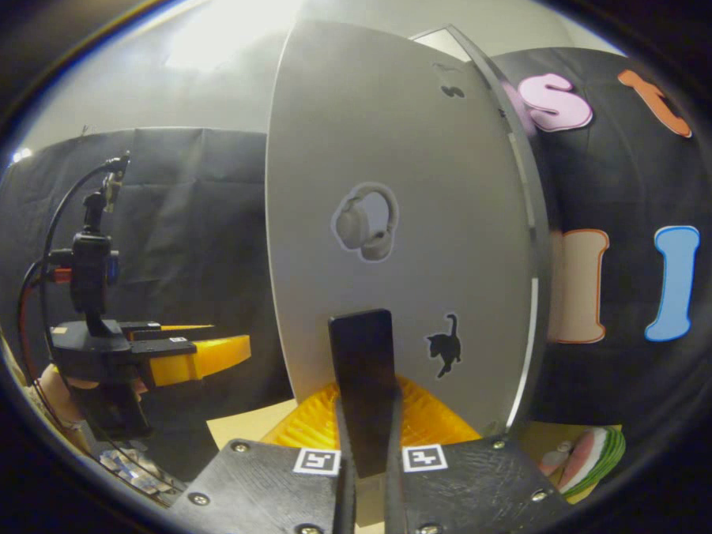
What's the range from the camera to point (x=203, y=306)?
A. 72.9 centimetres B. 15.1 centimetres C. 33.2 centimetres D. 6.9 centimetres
A. 72.9 centimetres
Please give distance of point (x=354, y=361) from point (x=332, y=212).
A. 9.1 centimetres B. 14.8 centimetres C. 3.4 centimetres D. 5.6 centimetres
A. 9.1 centimetres
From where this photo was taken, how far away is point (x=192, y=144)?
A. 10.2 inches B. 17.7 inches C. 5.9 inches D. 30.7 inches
D. 30.7 inches
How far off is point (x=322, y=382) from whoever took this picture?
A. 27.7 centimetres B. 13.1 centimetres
B. 13.1 centimetres
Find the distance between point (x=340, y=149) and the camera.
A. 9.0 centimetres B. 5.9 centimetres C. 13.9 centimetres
C. 13.9 centimetres
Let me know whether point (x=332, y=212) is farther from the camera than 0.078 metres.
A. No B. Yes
B. Yes
